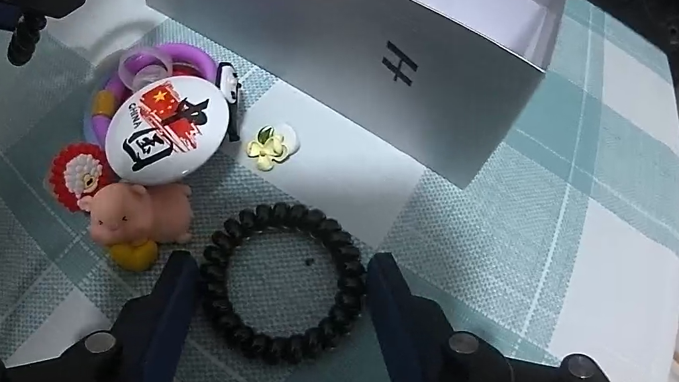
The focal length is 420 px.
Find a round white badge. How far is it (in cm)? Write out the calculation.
Position in the image: (170, 127)
Opposite edges: (110, 165), (223, 95)
Size in pixels = sqrt((223 - 110)^2 + (165 - 95)^2) = 133 px
True size: about 4.1 cm
Distance = focal length * true size / size in pixels = 420 * 4.1 / 133 = 12.9 cm
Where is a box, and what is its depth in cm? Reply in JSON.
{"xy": [386, 3], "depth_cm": 11.4}
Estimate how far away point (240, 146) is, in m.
0.154
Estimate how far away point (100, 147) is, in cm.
12.7
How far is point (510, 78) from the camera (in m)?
0.104
